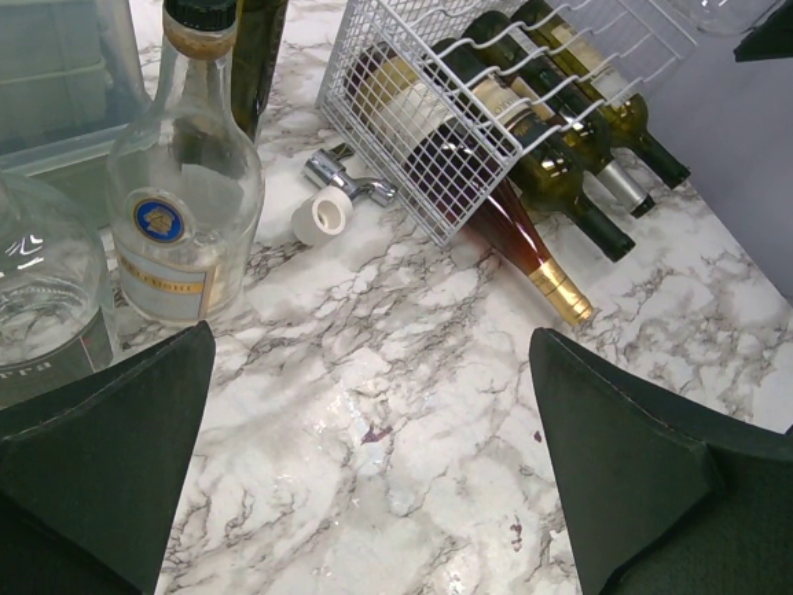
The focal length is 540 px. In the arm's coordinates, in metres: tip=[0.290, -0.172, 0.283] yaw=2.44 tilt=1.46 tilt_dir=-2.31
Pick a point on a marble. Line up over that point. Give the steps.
Marble: at (370, 461)
Going straight down, the gripper lands at: (249, 505)
Offset right in the image ≈ 0.085 m
Offset up in the image ≈ 0.036 m
Image right, in the arm's axes = (cos(yaw), sin(yaw)) = (cos(2.44), sin(2.44)) = (-0.764, 0.645)
Image up, in the arm's axes = (-sin(yaw), cos(yaw)) = (-0.645, -0.764)
Move = offset right × image right + offset up × image up = 0.085 × (-0.764, 0.645) + 0.036 × (-0.645, -0.764) = (-0.088, 0.027) m
Goal = tip + move = (0.290, -0.172) + (-0.088, 0.027) = (0.202, -0.145) m
Distance to move = √((-0.088)² + 0.027²) = 0.092 m
Lined up before moving (within 0.02 m)? 0.092 ≥ 0.02, so no
